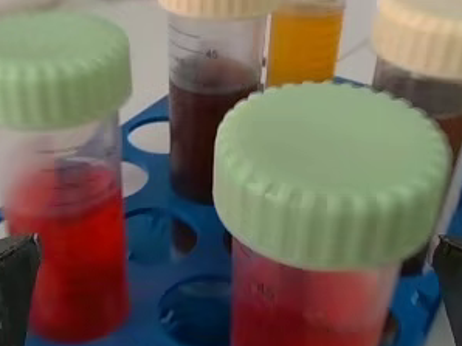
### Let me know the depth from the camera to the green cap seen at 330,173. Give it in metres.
Looks like 0.088 m.

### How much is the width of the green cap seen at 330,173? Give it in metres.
Somewhere near 0.035 m.

